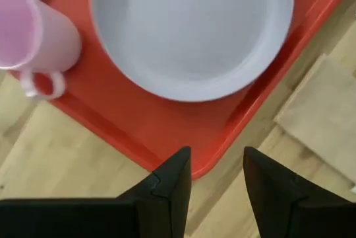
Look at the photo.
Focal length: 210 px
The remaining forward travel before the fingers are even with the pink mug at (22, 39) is 15.9 cm.
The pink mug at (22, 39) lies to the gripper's left.
